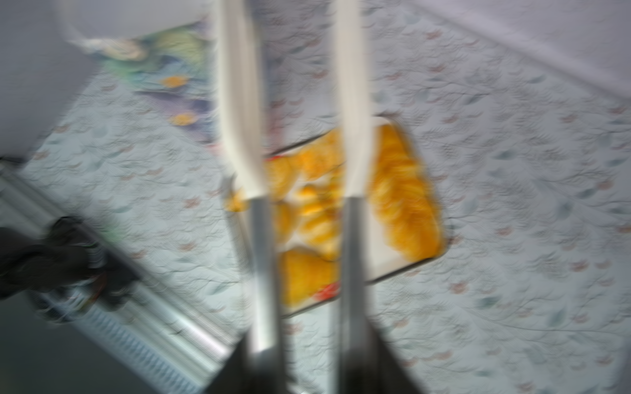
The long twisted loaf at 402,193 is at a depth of 38.0 cm.
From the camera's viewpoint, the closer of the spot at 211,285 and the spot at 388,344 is the spot at 388,344.
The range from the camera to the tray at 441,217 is 38.2 cm.
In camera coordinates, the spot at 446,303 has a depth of 37.5 cm.
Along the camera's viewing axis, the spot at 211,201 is 42.3 cm out.
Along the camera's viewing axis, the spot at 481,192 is 40.5 cm out.
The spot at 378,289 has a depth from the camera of 38.3 cm.
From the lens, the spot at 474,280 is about 37.9 cm away.
